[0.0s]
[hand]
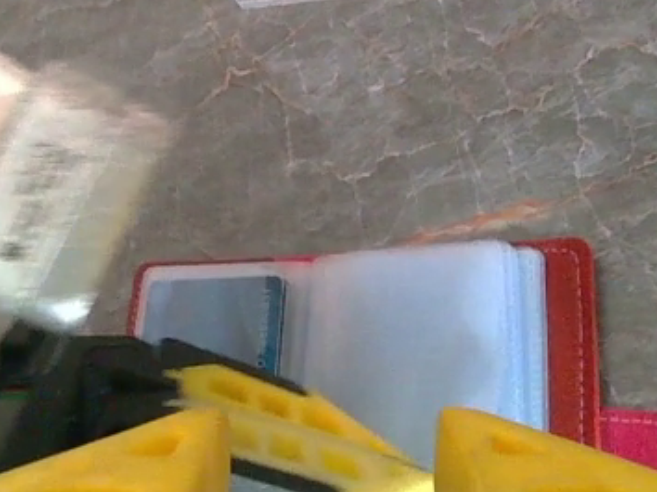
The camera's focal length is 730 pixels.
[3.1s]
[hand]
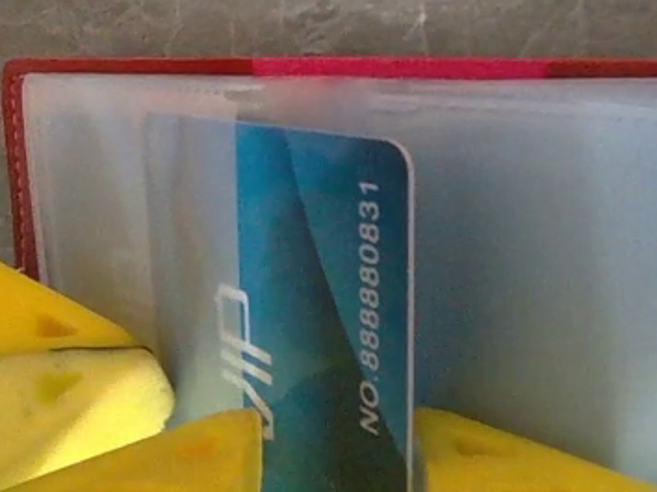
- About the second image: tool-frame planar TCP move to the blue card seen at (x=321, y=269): Left by 1 millimeter, then up by 28 millimeters.
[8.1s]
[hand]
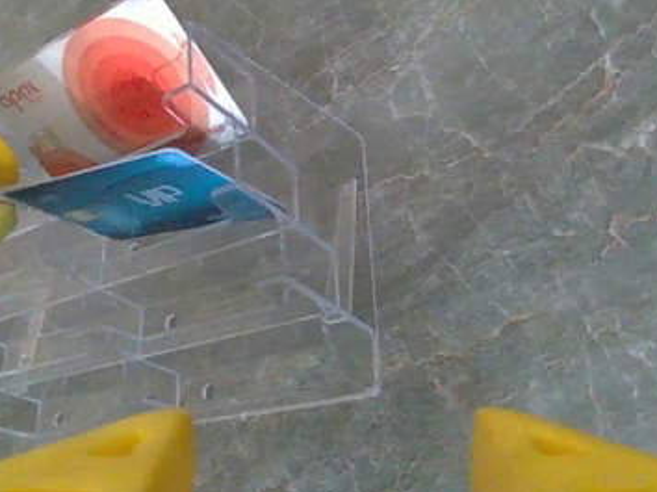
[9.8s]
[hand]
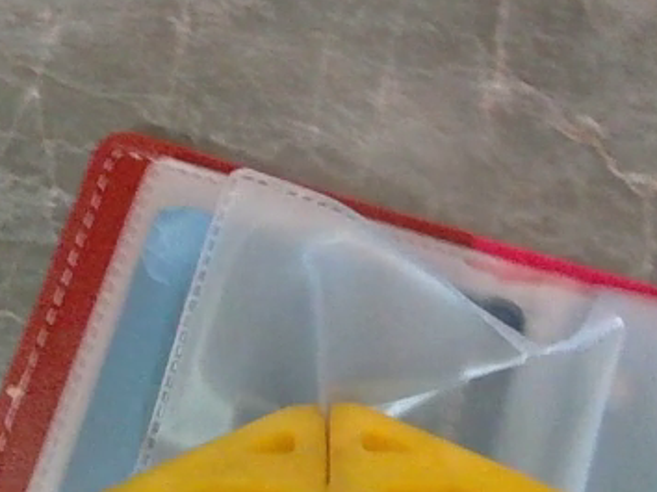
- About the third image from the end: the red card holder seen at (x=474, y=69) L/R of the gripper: Right.
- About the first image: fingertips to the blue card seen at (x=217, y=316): 145 millimeters.
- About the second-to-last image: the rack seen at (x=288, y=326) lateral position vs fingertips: Left by 18 millimeters.
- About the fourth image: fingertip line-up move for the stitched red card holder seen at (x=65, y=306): Left by 41 millimeters, then up by 6 millimeters.
